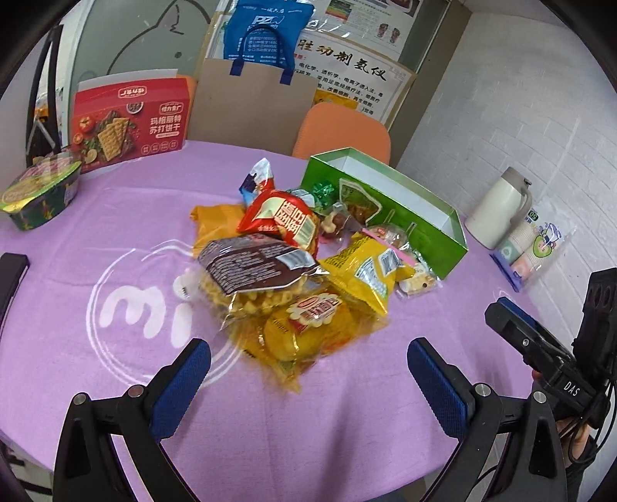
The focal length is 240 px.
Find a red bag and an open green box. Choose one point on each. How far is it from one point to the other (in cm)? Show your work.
Red bag: at (284, 222), depth: about 22.8 cm
Open green box: at (409, 216), depth: about 31.0 cm
Gap across the image: about 16.9 cm
Depth gap = 31.0 - 22.8 = 8.2 cm
Straight-line distance = sqrt(gap across the image^2 + depth gap^2) = sqrt(16.9^2 + 8.2^2) = 18.8 cm
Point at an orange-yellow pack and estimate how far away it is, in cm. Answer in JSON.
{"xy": [309, 328], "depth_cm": 15.5}
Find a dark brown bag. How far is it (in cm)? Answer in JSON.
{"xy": [255, 265], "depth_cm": 16.6}
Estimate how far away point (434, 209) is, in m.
0.47
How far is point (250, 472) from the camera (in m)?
0.11
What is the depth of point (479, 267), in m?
0.45
